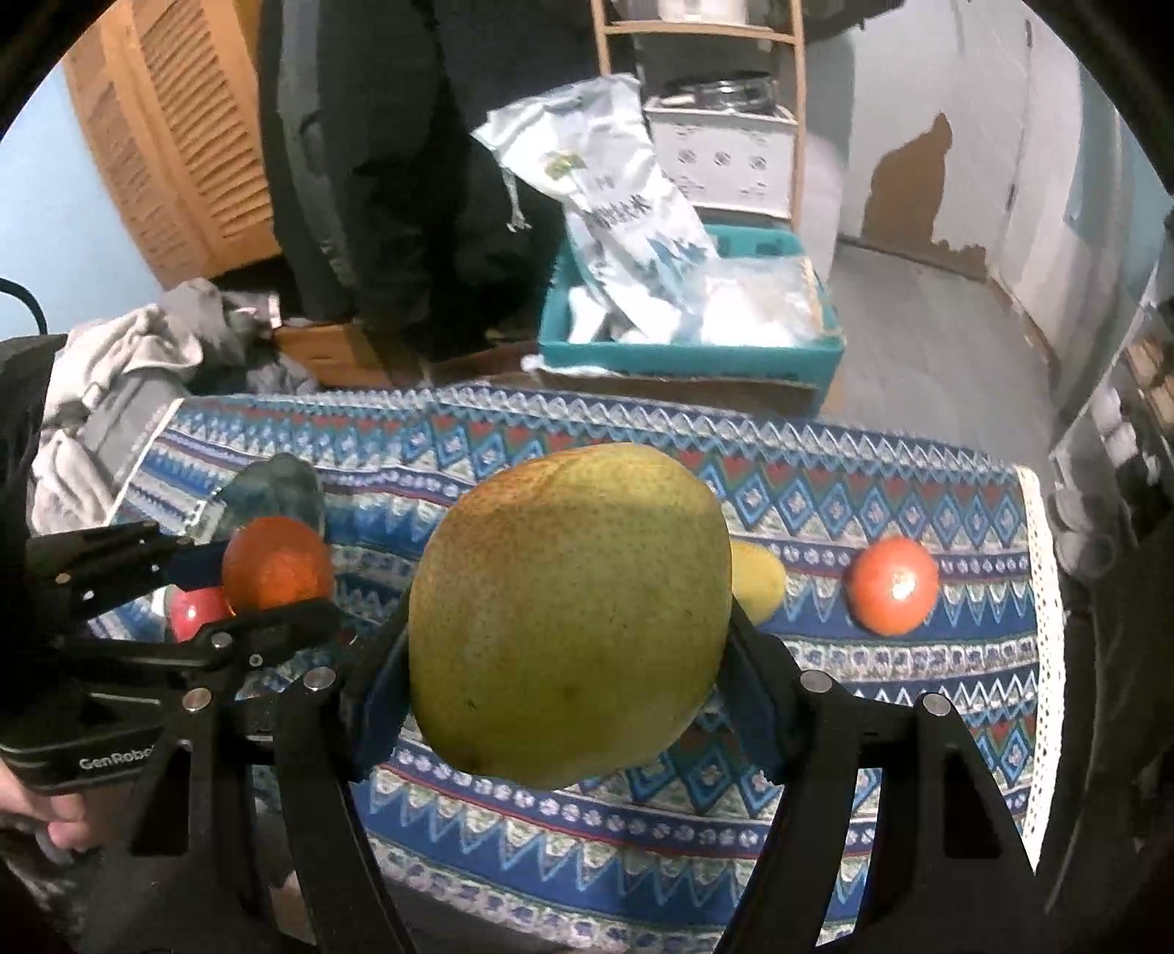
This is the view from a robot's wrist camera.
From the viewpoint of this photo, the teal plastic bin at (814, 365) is 442 millimeters away.
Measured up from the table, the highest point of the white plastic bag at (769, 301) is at 49 millimeters.
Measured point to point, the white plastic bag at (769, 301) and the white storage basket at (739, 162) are 265 millimeters apart.
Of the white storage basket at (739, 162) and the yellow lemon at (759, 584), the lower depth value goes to the yellow lemon.
